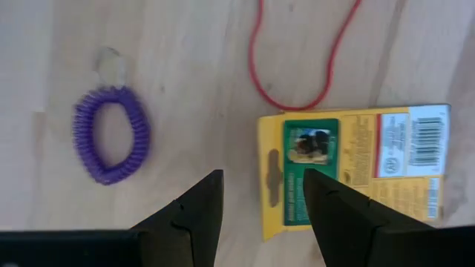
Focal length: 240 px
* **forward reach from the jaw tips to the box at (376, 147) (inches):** 1.4
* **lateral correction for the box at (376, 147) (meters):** 0.072 right
